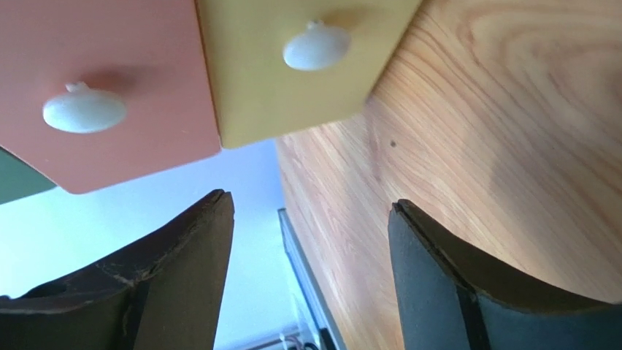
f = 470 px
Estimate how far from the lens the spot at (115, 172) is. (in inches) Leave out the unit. 8.1
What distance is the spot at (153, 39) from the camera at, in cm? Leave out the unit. 12.9
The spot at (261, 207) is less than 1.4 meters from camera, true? Yes
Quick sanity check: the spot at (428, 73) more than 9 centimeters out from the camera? Yes
